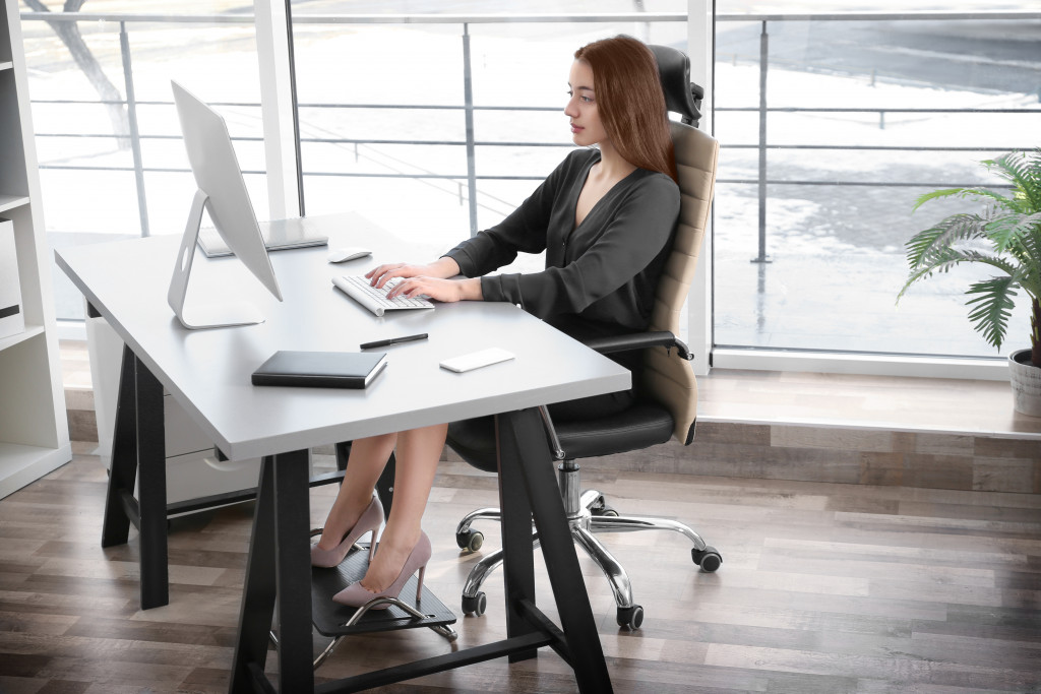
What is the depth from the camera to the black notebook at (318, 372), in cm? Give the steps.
Edge pixels: (257, 369), (382, 370)
Actual span across the view ≈ 21.0 cm
Span in the image = √((382 − 257)² + (370 − 369)²) = 125 px
Focal length ≈ 1170 px
Distance = focal length × actual span / span in the image = 1170 × 21.0 / 125 = 196.6 cm
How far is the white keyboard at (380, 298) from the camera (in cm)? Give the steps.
Edge pixels: (332, 280), (434, 307)
Actual span across the view ≈ 21.8 cm
Span in the image = √((434 − 332)² + (307 − 280)²) = 106 px
Distance = focal length × actual span / span in the image = 1170 × 21.8 / 106 = 240.6 cm
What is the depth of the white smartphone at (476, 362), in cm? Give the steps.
Edge pixels: (442, 369), (510, 352)
Actual span across the view ≈ 12.0 cm
Span in the image = √((510 − 442)² + (369 − 352)²) = 70 px
Distance = focal length × actual span / span in the image = 1170 × 12.0 / 70 = 200.6 cm
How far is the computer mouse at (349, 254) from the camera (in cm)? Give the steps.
Edge pixels: (328, 260), (370, 250)
Actual span across the view ≈ 10.2 cm
Span in the image = √((370 − 328)² + (260 − 250)²) = 43 px
Distance = focal length × actual span / span in the image = 1170 × 10.2 / 43 = 277.5 cm
